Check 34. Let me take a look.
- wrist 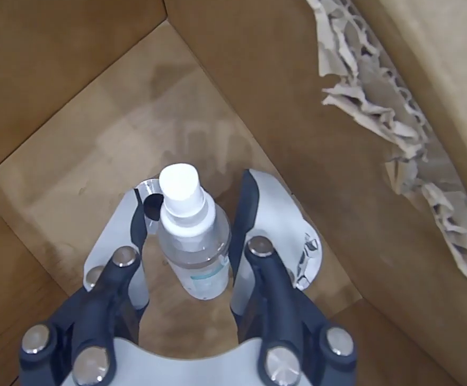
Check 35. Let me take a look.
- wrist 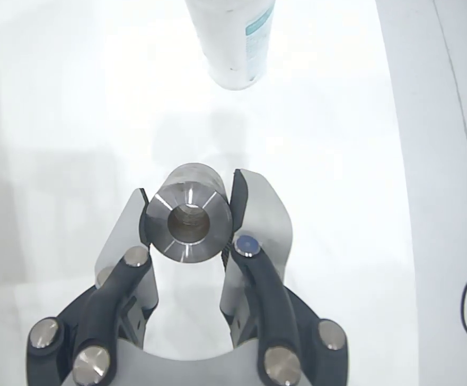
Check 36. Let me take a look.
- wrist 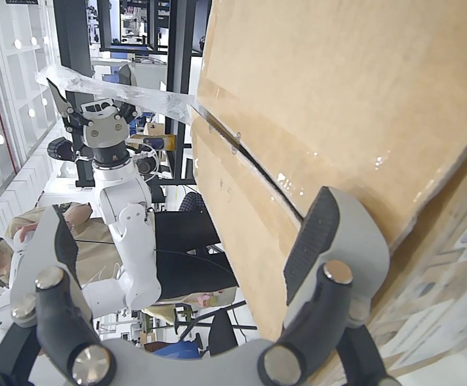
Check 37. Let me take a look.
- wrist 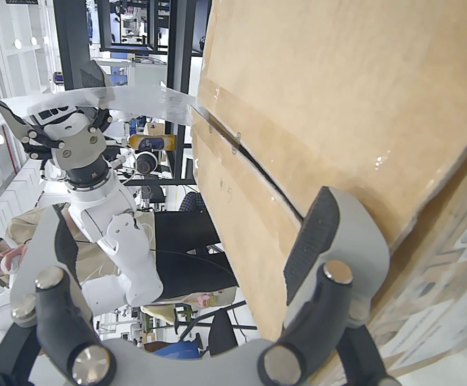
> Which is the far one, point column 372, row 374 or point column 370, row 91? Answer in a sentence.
Of point column 372, row 374 and point column 370, row 91, the one sitting further away is point column 370, row 91.
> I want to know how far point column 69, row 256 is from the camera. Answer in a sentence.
The depth of point column 69, row 256 is 8.6 cm.
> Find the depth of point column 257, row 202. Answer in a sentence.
The z-distance from the camera to point column 257, row 202 is 17.8 cm.
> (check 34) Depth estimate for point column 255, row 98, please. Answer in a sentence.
The depth at point column 255, row 98 is 14.2 cm.
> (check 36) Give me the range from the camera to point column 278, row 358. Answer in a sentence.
Relative to the camera, point column 278, row 358 sits at a depth of 5.8 cm.
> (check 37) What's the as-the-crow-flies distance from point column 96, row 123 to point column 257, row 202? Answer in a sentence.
The segment joining point column 96, row 123 and point column 257, row 202 has a length of 24.5 cm.
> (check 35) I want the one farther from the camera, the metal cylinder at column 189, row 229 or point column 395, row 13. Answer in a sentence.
From the camera's viewpoint, the farther of the metal cylinder at column 189, row 229 and point column 395, row 13 is point column 395, row 13.
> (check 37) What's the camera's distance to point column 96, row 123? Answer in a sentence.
The camera is separated from point column 96, row 123 by 30.0 cm.
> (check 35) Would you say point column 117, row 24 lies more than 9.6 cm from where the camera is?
Yes.
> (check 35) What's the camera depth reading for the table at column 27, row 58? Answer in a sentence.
The estimated depth of the table at column 27, row 58 from the camera is 18.0 cm.
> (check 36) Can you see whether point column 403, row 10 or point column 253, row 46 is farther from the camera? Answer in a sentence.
Of point column 403, row 10 and point column 253, row 46, the one farther from the camera is point column 253, row 46.
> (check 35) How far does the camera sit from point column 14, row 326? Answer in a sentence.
Point column 14, row 326 is at a depth of 20.8 cm.
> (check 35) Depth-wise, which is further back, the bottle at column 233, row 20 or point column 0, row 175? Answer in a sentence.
Between point column 0, row 175 and the bottle at column 233, row 20, the one that lies farther from the camera is point column 0, row 175.
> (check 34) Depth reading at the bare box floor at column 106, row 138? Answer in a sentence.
The estimated depth of the bare box floor at column 106, row 138 from the camera is 19.4 cm.
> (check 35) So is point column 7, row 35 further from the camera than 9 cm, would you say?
Yes.
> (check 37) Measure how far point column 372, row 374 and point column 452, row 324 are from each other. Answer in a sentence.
The Euclidean distance from point column 372, row 374 to point column 452, row 324 measures 13.1 cm.
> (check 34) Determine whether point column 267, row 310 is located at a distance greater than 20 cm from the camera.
No.
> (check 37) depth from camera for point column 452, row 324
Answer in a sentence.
From where the picture was taken, point column 452, row 324 is about 16.0 cm away.
